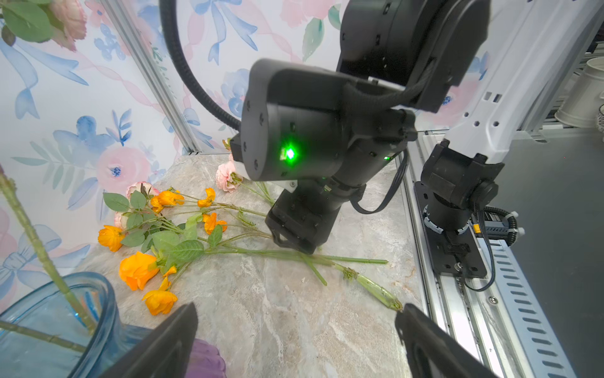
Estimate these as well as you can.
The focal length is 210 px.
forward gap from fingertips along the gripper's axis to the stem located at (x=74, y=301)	5.5cm
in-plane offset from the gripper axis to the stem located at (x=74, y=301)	left by 17.6cm, down by 5.9cm
